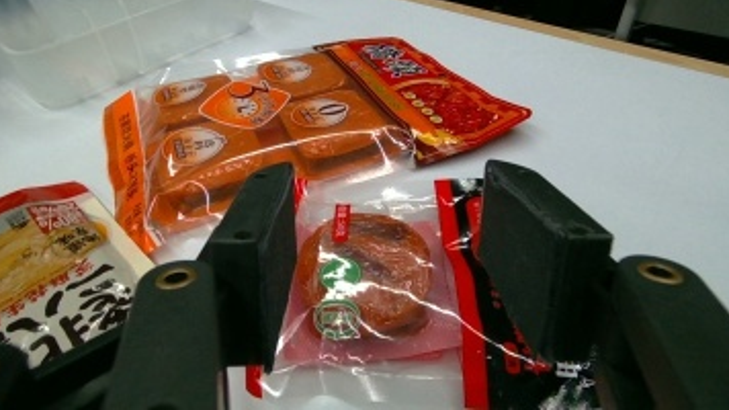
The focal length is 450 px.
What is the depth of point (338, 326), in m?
0.17
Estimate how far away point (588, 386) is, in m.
0.16
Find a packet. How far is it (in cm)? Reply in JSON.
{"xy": [353, 109], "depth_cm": 29.1}
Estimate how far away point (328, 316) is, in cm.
17.6
